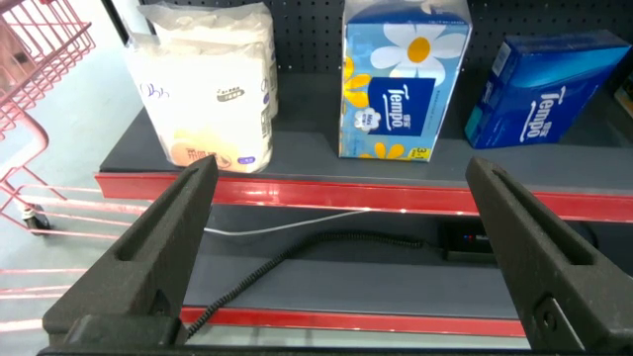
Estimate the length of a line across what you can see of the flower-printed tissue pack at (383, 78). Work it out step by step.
Real size ≈ 13.1 cm
Endpoints: (343, 77), (455, 81)
Apparent size = √((455 - 343)² + (81 - 77)²) = 112 px
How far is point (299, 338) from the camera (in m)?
0.754
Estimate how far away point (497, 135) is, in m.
0.482
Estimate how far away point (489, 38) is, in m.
0.579
